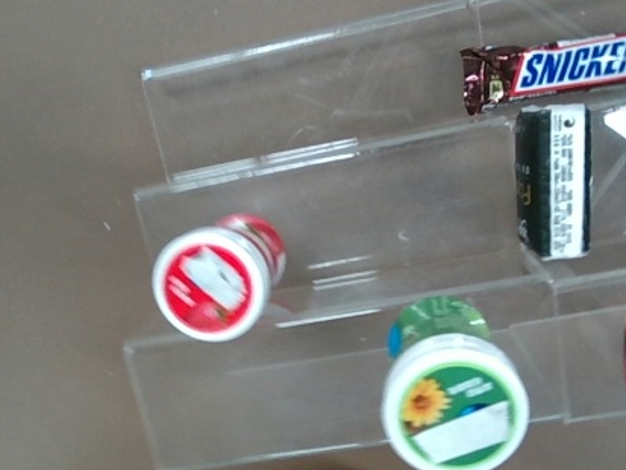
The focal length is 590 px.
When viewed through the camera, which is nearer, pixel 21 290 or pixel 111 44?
pixel 111 44

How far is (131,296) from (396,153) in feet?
0.78

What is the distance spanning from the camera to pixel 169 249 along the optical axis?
285 millimetres

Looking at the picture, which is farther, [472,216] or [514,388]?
[472,216]

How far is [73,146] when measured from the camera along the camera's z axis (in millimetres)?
460

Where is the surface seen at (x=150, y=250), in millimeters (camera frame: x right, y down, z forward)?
(-128, 13, 466)

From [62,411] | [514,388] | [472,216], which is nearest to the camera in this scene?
[514,388]

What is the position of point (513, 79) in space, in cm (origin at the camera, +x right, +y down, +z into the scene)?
(12.7, -9.8, 37.3)

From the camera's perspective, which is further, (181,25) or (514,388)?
(181,25)

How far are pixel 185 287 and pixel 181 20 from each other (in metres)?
0.24

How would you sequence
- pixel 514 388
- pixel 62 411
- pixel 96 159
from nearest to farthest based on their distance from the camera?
pixel 514 388 < pixel 96 159 < pixel 62 411

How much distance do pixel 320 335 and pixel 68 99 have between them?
0.26m

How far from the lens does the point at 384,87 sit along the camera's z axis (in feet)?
1.40

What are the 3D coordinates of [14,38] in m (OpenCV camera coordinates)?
(-0.222, -0.146, 0.452)

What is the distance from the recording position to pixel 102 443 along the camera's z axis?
498mm

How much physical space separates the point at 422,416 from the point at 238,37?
1.038 ft

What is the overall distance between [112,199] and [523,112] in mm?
309

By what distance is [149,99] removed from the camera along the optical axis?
44.7 centimetres

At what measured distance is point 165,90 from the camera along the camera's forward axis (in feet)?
1.46

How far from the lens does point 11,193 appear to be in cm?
47.2

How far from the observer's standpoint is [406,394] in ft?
0.71

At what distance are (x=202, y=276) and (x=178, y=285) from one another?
0.043ft

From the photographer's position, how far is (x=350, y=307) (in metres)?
0.41
